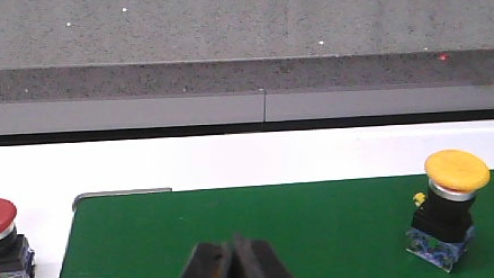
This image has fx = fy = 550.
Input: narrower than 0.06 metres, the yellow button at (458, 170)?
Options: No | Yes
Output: Yes
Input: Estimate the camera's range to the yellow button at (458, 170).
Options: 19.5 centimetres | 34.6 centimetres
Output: 34.6 centimetres
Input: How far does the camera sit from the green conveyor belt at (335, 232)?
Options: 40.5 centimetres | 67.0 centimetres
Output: 40.5 centimetres
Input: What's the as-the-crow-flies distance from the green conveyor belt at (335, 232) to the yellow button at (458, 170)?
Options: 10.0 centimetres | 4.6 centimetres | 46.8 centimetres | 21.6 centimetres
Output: 10.0 centimetres
